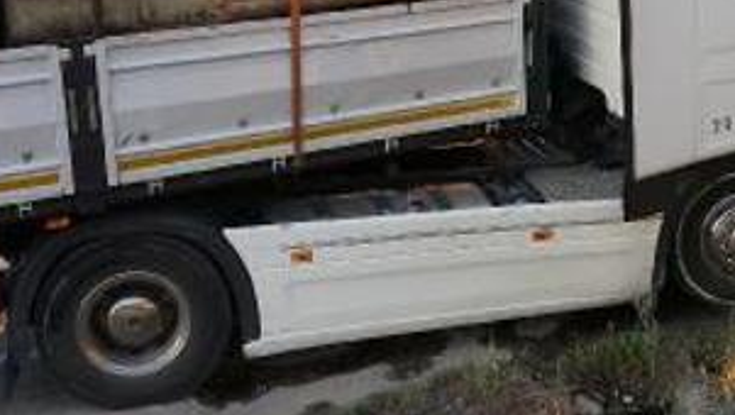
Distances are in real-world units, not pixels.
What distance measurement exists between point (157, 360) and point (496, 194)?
6.06ft

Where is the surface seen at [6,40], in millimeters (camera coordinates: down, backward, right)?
(-734, -6624, -1554)

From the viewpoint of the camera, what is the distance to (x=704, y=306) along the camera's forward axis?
8.06m

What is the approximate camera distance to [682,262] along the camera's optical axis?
7.66 m

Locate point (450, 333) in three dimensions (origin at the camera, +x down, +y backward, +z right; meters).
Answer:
(0.67, -7.86, 0.44)

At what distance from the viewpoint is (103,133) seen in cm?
666

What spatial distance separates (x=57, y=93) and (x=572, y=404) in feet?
9.00

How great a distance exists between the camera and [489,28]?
7.22 m

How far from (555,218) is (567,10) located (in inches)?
46.5

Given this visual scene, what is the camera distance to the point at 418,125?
23.6 ft

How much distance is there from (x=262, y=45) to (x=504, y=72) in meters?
1.28

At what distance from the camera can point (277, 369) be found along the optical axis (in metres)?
7.64

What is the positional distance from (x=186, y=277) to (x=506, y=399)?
159 cm

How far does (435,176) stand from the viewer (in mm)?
7578

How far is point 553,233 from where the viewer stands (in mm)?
7303

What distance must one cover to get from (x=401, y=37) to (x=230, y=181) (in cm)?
105

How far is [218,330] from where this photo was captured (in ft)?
23.4

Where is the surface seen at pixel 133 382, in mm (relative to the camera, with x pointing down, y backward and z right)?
(813, -7182, -1082)
